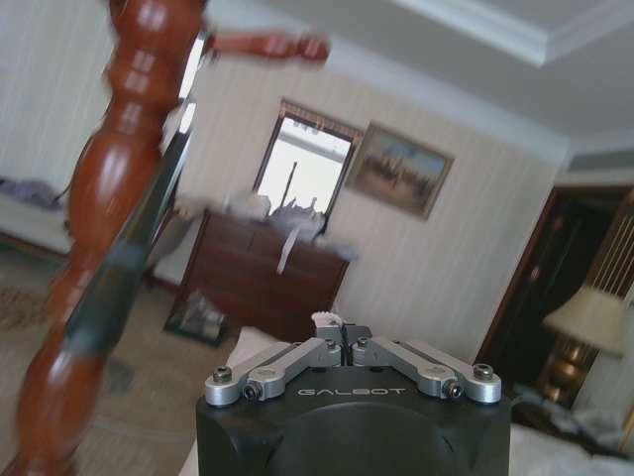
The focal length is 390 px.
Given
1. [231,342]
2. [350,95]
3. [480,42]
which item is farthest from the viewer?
[350,95]

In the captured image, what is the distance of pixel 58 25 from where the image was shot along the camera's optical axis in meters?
3.136

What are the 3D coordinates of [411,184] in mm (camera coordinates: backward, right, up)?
(-3464, 816, 513)

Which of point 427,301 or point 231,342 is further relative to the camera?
point 427,301

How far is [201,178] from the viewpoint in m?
3.359

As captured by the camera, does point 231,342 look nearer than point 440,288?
Yes

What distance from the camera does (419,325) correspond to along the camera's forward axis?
3.660 meters

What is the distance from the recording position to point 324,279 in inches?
119.67

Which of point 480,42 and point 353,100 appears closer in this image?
point 480,42

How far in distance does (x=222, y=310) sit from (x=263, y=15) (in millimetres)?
2421

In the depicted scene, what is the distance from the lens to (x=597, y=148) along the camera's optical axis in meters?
3.133

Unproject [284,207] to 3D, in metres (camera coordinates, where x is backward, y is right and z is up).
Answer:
(-3.155, -0.279, 0.282)

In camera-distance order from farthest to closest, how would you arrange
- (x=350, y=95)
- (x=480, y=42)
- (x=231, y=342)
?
(x=350, y=95)
(x=231, y=342)
(x=480, y=42)

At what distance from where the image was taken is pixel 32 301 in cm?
239.6

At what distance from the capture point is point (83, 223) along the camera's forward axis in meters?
0.360

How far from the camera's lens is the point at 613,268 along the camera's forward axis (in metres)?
2.573

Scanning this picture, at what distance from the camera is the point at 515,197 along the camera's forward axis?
3.546m

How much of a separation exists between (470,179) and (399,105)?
91.4 centimetres

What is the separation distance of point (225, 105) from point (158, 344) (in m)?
1.994

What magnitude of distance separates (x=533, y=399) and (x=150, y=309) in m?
2.637

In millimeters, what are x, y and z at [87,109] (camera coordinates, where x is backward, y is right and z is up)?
(-3233, -1937, 1112)

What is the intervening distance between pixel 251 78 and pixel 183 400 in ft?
8.303

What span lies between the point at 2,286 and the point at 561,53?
12.052ft
